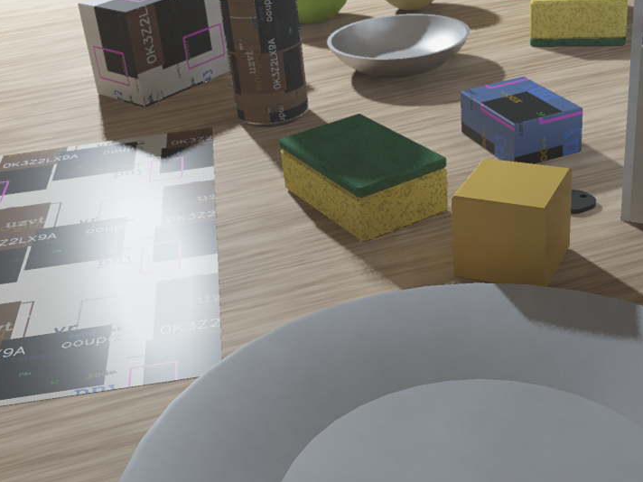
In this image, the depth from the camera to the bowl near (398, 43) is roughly 790 millimeters.
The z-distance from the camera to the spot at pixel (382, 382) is 404 millimeters.
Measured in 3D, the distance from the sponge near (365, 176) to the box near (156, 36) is 286 millimeters.
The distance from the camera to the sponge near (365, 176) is 515 millimeters.
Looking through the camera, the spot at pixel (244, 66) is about 655 millimeters away.
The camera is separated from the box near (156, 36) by 726 millimeters.
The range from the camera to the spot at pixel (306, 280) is 492 millimeters.
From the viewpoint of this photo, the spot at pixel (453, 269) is 488 millimeters away.
